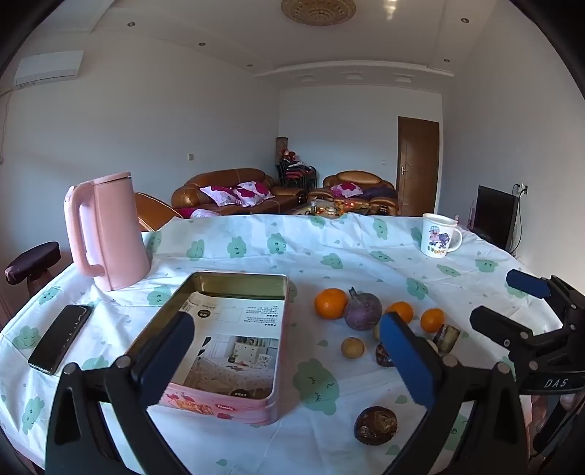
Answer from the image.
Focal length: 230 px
From the camera, how far is pixel [193, 118]?
1. 2519 mm
2. 1758 mm
Answer:
1.
how much behind the purple passion fruit seen at [363, 312] is the cartoon mug seen at [438, 236]
1. 138 mm
2. 305 mm
3. 205 mm
4. 92 mm
Answer:
3.
I'd like to know the distance between the purple passion fruit seen at [363, 312] and pixel [317, 249].
1. 2418 mm
2. 578 mm
3. 1183 mm
4. 283 mm
Answer:
4.
Do you think the open pink tin box seen at [227, 404] or the pink kettle seen at [106, 234] is closer to the camera?
1. the open pink tin box
2. the pink kettle
Answer:
1.
Which would the camera see as farther away: pixel [395, 110] or pixel [372, 276]?
1. pixel [395, 110]
2. pixel [372, 276]
Answer:
1.
between pixel [368, 95] and pixel [457, 178] which is further from camera
1. pixel [457, 178]
2. pixel [368, 95]
Answer:
2.
